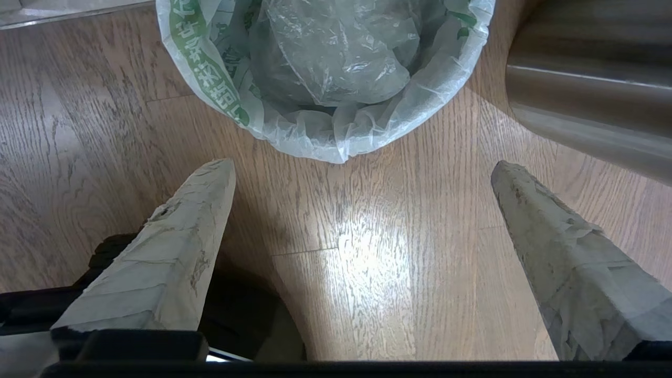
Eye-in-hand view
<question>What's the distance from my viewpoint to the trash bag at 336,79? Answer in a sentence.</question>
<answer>That's 0.220 m.</answer>
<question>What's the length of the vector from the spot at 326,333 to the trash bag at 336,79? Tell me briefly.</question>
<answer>0.601 m or so.</answer>
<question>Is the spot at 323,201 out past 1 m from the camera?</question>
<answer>no</answer>
